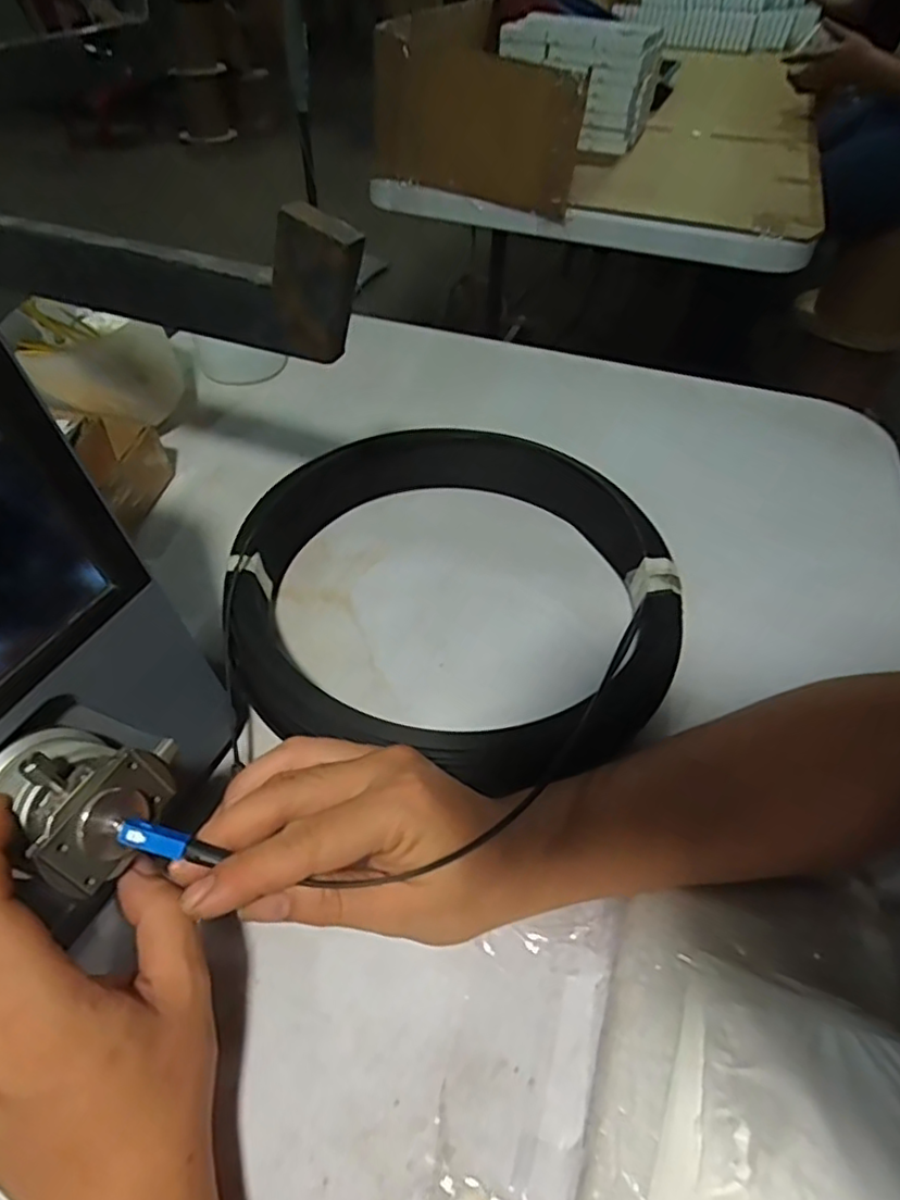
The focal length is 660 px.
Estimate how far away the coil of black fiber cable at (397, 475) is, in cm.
44.4
